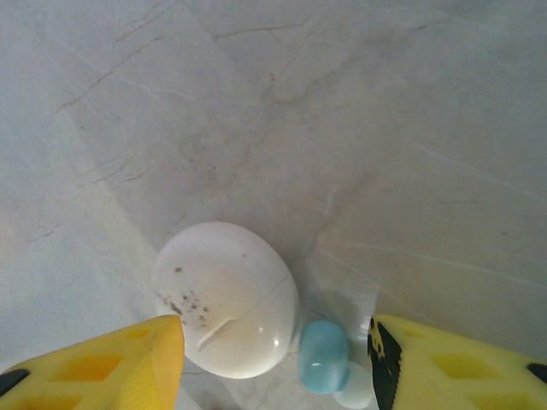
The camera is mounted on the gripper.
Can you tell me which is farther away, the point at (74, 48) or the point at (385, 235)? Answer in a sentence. The point at (74, 48) sits farther back.
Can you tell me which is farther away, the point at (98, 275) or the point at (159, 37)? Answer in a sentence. The point at (98, 275) sits farther back.
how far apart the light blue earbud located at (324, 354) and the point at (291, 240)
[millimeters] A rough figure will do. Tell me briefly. ~34 mm
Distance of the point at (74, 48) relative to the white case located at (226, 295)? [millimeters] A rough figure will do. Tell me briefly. Just about 105 mm.
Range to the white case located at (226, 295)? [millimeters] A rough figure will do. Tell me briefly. About 91 mm.
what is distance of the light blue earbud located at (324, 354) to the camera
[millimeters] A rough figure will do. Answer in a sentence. Its depth is about 97 mm.
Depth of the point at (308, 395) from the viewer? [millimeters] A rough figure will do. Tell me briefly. Roughly 114 mm from the viewpoint.
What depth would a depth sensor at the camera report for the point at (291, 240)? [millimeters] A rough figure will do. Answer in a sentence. It's 101 mm away.
